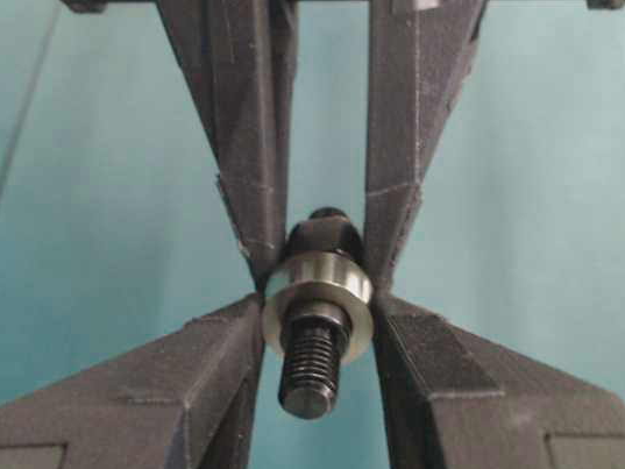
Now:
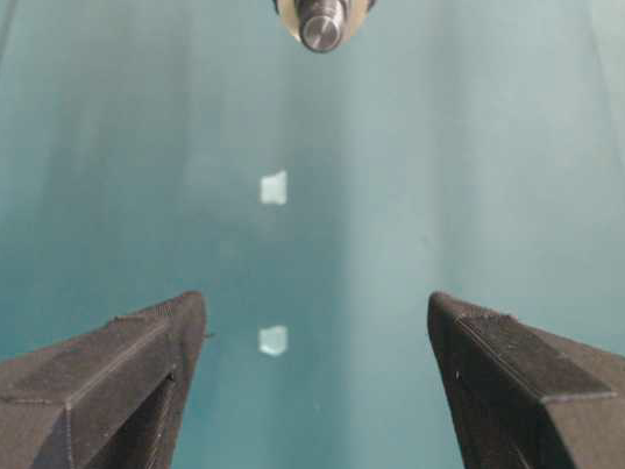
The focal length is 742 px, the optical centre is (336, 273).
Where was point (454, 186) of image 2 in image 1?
hidden
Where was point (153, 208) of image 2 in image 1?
hidden
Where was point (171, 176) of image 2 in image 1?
hidden
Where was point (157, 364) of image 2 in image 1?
on the gripper
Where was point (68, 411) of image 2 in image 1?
on the gripper
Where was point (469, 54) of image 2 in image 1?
[512, 213]
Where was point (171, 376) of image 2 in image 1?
on the gripper
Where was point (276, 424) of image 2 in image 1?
out of view
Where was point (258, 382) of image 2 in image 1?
out of view
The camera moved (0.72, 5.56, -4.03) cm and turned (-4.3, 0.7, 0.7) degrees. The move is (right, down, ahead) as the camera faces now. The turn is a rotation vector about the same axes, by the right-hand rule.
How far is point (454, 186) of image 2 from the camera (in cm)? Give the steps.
Same point in image 1: hidden, so can't triangulate
Estimated depth: about 32.6 cm
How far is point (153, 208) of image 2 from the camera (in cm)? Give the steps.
Same point in image 1: hidden, so can't triangulate
Estimated depth: about 30.8 cm
